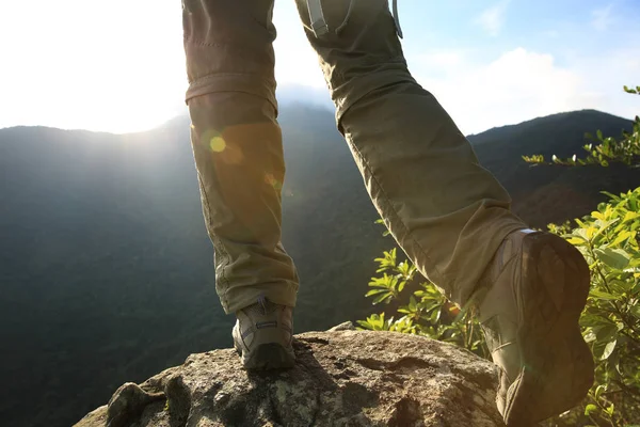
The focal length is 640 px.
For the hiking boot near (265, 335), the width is 0.109 metres.
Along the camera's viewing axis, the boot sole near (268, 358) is 0.982 metres out.
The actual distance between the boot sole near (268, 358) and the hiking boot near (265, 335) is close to 0.035 metres.
